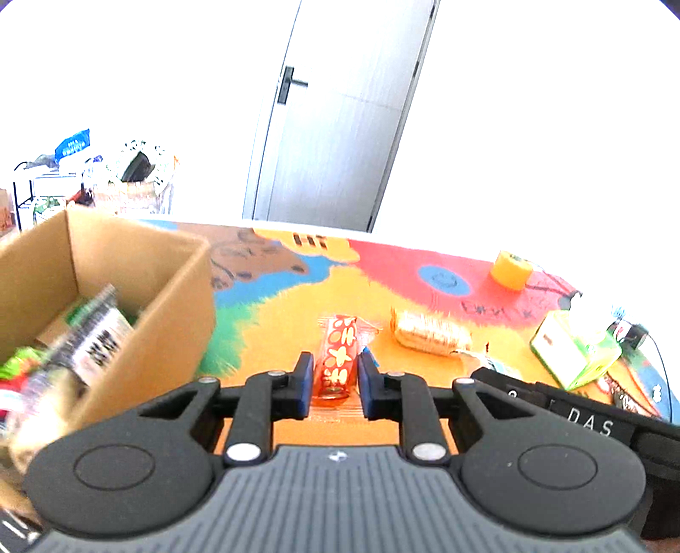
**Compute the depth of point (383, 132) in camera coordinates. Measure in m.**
The camera is 1.74 metres from point (383, 132).

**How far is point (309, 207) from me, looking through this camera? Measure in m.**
1.91 metres.

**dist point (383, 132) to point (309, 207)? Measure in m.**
0.65 metres

